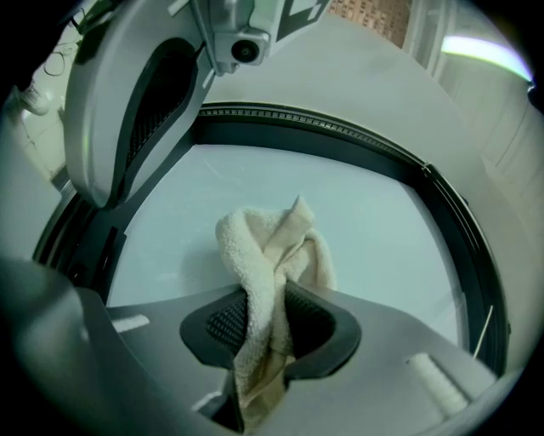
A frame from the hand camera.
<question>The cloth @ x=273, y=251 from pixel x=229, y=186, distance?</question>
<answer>Around 139 mm</answer>
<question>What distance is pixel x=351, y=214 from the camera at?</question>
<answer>Around 199 mm</answer>
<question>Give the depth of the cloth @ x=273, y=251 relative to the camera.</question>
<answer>Around 115 mm</answer>
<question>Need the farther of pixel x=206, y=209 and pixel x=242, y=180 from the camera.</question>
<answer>Pixel x=242, y=180</answer>
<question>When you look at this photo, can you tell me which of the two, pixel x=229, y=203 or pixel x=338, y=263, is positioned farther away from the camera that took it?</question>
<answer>Pixel x=229, y=203</answer>
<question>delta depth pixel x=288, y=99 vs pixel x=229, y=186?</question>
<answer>Around 69 mm</answer>
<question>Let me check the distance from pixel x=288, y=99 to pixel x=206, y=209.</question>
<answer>Around 348 mm</answer>
